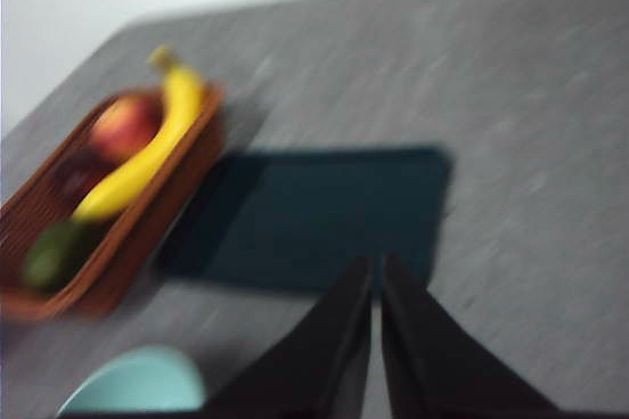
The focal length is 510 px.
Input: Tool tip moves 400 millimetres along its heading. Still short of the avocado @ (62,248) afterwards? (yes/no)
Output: no
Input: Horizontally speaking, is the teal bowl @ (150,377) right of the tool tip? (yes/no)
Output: no
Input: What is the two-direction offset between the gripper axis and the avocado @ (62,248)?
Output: left 28.2 centimetres, down 18.2 centimetres
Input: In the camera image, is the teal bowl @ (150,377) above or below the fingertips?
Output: below
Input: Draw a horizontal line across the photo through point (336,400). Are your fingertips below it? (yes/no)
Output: no
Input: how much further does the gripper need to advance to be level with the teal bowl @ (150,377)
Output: about 17.2 centimetres
